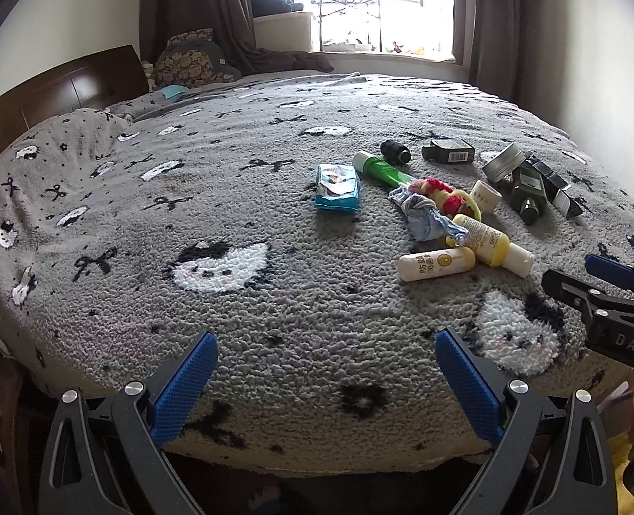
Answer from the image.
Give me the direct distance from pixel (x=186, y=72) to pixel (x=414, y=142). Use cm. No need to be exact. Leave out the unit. 156
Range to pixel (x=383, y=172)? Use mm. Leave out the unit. 296
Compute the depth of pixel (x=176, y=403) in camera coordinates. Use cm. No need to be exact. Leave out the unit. 7
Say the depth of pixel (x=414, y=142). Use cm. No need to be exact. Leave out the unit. 40
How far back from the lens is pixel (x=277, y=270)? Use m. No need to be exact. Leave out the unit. 0.21
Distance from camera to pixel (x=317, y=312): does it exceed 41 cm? no
